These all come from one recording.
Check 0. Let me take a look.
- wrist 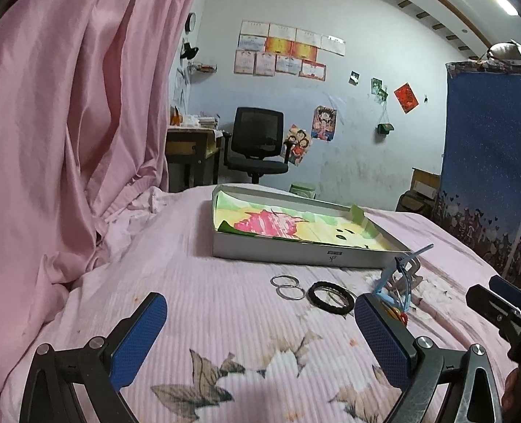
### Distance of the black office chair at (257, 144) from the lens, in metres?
Its depth is about 1.972 metres.

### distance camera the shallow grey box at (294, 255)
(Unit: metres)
Maybe 0.280 metres.

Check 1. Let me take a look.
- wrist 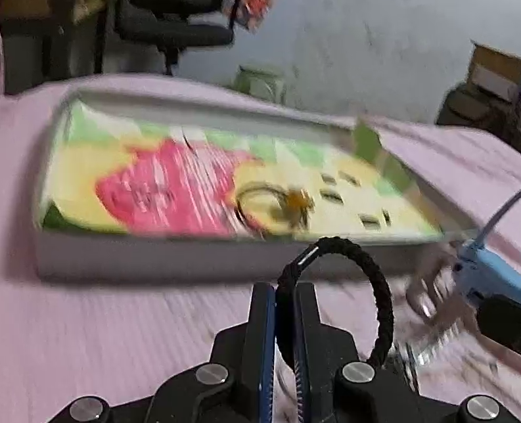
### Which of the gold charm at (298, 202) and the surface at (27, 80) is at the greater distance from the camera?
The surface at (27, 80) is the more distant one.

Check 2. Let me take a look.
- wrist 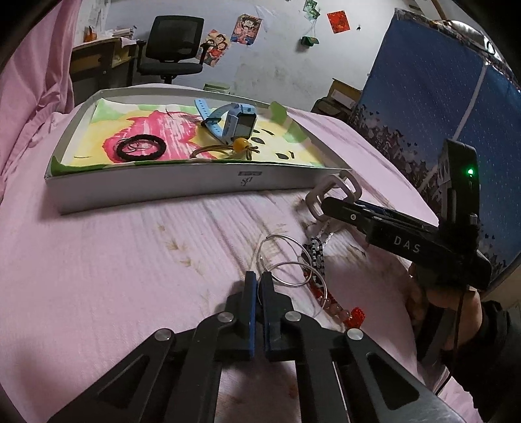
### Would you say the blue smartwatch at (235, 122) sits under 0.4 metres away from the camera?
yes

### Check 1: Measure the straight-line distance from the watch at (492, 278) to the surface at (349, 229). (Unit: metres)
Around 0.165 metres, point to point.

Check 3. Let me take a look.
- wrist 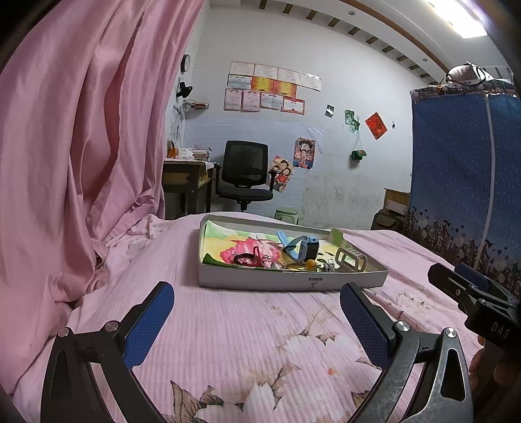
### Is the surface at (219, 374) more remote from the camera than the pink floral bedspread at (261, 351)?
no

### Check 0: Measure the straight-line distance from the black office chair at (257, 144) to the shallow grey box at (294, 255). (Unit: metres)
It's about 1.817 metres.

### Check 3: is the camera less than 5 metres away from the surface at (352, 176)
yes

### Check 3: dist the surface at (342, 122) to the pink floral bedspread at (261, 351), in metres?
roughly 2.665 metres

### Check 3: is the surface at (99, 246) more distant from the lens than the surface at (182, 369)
yes

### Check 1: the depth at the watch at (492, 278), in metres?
Maybe 0.166 metres.

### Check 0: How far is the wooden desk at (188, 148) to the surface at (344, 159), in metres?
Best guess: 1.804 metres.

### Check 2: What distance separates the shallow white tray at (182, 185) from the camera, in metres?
About 0.139 metres.

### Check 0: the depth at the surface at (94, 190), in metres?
0.471 metres, roughly.

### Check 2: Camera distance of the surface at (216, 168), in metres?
Depth: 0.142 metres.

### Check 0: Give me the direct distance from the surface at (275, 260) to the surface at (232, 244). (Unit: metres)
roughly 0.058 metres

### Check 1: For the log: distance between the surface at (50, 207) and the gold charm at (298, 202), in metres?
I'd say 0.185 metres.

